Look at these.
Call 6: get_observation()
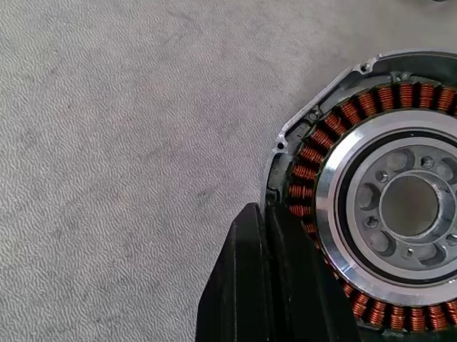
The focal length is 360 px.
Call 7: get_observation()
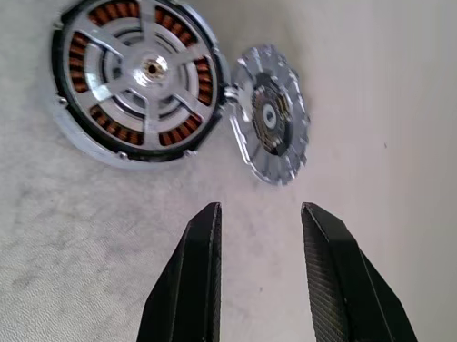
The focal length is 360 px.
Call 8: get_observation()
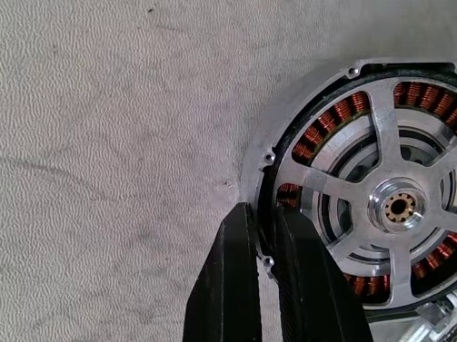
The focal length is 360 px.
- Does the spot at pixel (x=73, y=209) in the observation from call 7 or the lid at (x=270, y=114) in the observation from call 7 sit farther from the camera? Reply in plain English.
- Checking the spot at pixel (x=73, y=209) in the observation from call 7 against the lid at (x=270, y=114) in the observation from call 7, the farther from the camera turns out to be the lid at (x=270, y=114) in the observation from call 7.
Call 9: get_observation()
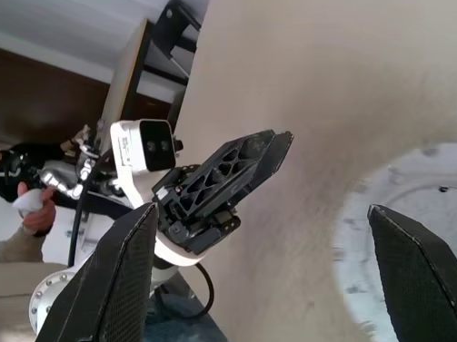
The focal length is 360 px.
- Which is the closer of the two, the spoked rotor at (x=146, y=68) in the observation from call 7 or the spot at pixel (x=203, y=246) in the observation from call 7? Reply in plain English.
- Of the spoked rotor at (x=146, y=68) in the observation from call 7 and the spot at pixel (x=203, y=246) in the observation from call 7, the shallower in depth is the spot at pixel (x=203, y=246) in the observation from call 7.
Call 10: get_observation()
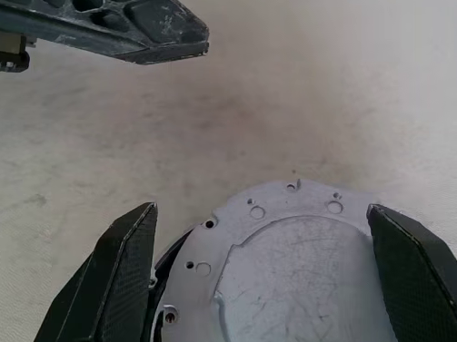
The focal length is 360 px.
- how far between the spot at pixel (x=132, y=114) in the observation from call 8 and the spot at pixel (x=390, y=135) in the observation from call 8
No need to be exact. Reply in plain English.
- The direct distance between the spot at pixel (x=132, y=114) in the observation from call 8 and the spot at pixel (x=390, y=135) in the observation from call 8 works out to 3 inches.
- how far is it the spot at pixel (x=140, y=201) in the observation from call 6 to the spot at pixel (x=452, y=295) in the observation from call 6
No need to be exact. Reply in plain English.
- The 3D distance between the spot at pixel (x=140, y=201) in the observation from call 6 and the spot at pixel (x=452, y=295) in the observation from call 6 comes to 4 inches.
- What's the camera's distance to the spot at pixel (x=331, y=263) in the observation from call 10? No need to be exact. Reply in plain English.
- The spot at pixel (x=331, y=263) in the observation from call 10 is at a depth of 4 inches.
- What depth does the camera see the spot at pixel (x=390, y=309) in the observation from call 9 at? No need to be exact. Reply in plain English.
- The spot at pixel (x=390, y=309) in the observation from call 9 sits 4 inches from the camera.
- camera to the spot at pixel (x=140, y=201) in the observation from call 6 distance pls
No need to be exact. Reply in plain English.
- Measured from the camera, the spot at pixel (x=140, y=201) in the observation from call 6 is 4 inches away.
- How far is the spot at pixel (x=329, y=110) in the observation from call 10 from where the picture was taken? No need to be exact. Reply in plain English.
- Looking through the camera, the spot at pixel (x=329, y=110) in the observation from call 10 is about 7 inches away.
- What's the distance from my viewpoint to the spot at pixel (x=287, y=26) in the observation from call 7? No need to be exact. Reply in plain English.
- The estimated depth of the spot at pixel (x=287, y=26) in the observation from call 7 from the camera is 11 inches.
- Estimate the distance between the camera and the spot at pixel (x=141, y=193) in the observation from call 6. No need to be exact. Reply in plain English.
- From the lens, the spot at pixel (x=141, y=193) in the observation from call 6 is about 4 inches away.
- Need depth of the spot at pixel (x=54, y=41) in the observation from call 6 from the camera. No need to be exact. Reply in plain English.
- The spot at pixel (x=54, y=41) in the observation from call 6 has a depth from the camera of 4 inches.
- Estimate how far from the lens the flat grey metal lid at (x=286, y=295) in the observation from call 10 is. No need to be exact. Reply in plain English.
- Seen from the camera, the flat grey metal lid at (x=286, y=295) in the observation from call 10 lies at a depth of 4 inches.
